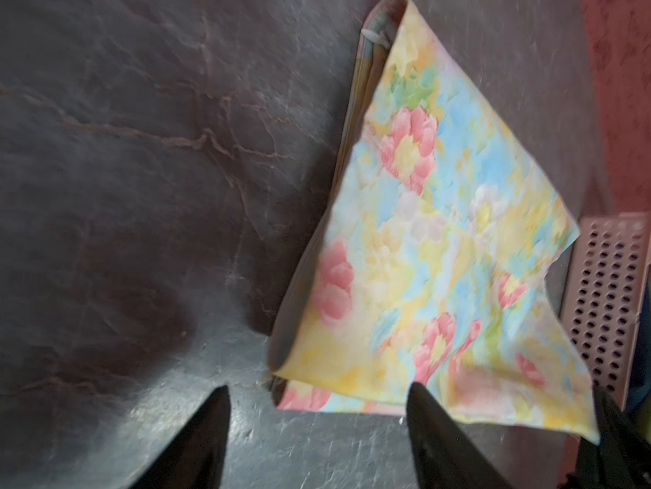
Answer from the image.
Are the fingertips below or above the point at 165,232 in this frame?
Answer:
Below
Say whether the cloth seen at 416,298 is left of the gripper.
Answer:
No
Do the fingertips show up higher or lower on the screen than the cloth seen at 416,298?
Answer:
Lower
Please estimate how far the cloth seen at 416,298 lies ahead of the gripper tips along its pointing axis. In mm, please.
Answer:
About 70 mm
